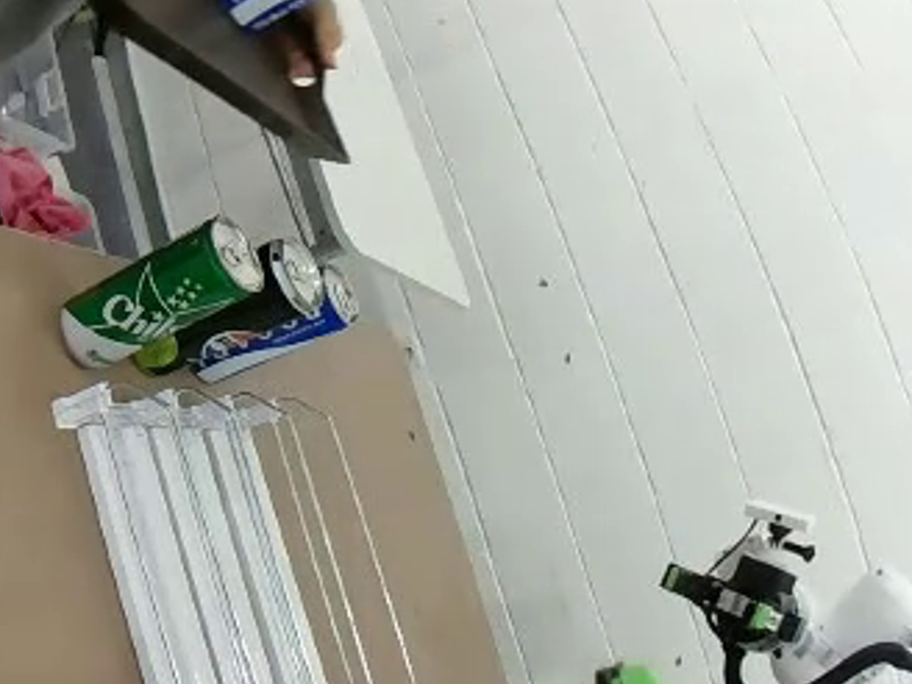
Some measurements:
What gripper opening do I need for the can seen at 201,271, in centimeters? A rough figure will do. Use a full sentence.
The can seen at 201,271 measures 5 cm across.
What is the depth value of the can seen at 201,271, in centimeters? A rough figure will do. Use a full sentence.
From the lens, the can seen at 201,271 is about 58 cm away.
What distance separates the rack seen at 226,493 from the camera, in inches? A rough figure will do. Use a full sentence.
The camera is separated from the rack seen at 226,493 by 29 in.
